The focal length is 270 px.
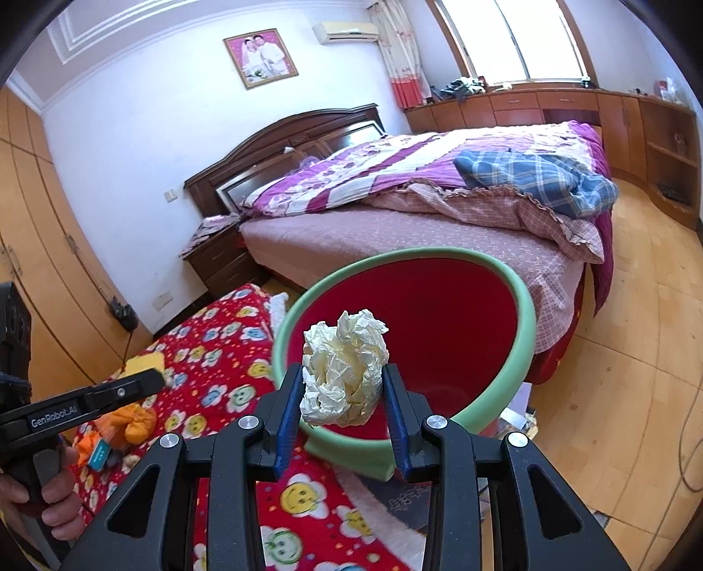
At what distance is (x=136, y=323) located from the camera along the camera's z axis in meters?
1.437

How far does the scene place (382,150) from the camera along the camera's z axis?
1.799m

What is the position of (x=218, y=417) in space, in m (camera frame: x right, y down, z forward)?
(-0.135, 0.124, 0.247)

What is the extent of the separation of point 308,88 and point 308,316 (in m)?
2.684

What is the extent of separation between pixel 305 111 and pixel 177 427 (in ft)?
8.697

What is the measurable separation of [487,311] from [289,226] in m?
1.086

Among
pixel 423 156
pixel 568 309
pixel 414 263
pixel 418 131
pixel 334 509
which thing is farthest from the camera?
pixel 418 131

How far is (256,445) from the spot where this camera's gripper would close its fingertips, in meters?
0.066

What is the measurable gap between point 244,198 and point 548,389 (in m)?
2.141

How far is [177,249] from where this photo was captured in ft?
5.921

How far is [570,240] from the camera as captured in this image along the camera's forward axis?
1.134 ft

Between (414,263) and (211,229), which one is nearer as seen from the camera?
(414,263)

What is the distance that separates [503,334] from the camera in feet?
0.787

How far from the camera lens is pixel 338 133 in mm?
2264

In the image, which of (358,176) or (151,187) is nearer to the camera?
(358,176)

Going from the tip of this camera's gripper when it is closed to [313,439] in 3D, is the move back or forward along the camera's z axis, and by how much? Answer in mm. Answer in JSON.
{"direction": "forward", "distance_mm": 58}

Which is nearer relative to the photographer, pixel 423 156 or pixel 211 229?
pixel 423 156

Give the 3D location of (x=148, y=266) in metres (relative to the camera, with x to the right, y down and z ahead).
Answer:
(-1.532, -0.264, 1.692)

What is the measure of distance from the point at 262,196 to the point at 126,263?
120.5 centimetres

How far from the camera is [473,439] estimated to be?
0.231ft

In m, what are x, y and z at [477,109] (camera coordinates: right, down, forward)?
(1.337, -1.946, 2.013)

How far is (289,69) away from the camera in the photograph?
6.017 feet

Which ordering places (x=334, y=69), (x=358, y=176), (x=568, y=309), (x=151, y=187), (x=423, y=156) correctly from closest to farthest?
1. (x=568, y=309)
2. (x=423, y=156)
3. (x=358, y=176)
4. (x=151, y=187)
5. (x=334, y=69)

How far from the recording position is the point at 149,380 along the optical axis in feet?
0.491

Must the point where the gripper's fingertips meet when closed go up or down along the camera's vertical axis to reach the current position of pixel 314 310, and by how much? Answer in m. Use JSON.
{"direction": "up", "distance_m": 0.025}

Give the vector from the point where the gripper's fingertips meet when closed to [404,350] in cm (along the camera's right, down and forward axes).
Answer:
(8.5, 3.7, 26.2)

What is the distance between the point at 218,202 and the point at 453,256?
2089mm
